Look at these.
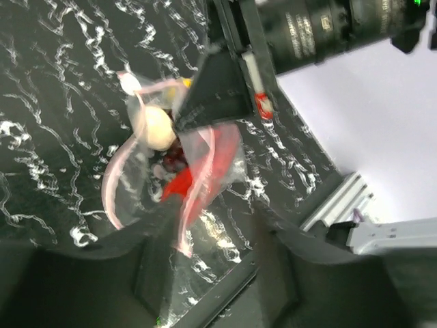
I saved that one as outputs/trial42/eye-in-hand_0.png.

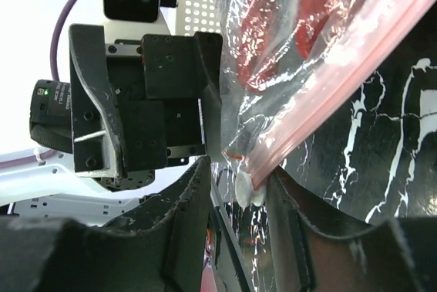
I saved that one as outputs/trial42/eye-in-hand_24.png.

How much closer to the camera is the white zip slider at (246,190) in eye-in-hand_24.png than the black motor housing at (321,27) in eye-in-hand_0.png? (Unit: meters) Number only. 0.042
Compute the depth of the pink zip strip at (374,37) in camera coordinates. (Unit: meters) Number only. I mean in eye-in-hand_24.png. 0.096
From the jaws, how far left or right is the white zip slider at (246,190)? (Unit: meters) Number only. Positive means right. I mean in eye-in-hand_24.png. 0.006
